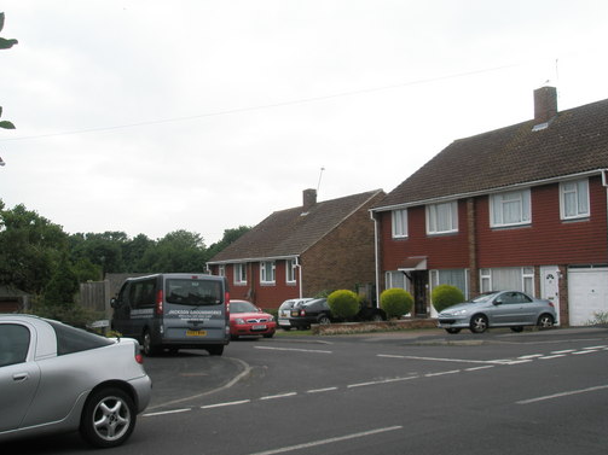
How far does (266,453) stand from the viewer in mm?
7355

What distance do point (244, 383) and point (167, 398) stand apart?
2184 millimetres

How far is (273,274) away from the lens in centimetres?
4630

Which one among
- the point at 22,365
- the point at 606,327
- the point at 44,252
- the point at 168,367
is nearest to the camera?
the point at 22,365

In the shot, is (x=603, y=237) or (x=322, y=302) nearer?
(x=603, y=237)

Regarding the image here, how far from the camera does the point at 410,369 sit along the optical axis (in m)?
14.4

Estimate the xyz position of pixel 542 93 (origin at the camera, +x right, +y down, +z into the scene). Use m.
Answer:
(10.52, -5.93, 33.29)

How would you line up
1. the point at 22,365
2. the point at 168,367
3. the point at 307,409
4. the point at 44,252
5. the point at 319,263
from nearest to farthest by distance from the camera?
the point at 22,365 → the point at 307,409 → the point at 168,367 → the point at 319,263 → the point at 44,252

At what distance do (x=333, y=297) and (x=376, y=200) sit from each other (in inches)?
591

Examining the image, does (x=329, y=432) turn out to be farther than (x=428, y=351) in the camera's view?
No

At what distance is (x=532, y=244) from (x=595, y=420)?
21.5 metres

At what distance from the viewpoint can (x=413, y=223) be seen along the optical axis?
36.1 m

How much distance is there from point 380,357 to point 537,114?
20.0 m

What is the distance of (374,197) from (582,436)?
38203 mm

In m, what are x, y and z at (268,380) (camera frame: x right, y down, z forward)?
(-0.65, 2.84, 13.70)

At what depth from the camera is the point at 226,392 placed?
12.1 meters

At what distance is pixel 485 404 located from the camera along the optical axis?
32.3 feet

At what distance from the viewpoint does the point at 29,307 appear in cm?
2312

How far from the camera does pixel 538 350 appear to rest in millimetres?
17103

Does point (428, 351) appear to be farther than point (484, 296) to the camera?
No

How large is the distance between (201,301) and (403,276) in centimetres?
2002

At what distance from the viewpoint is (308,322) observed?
32752 millimetres

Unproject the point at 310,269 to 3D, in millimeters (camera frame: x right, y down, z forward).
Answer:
(346, 2442, 42917)
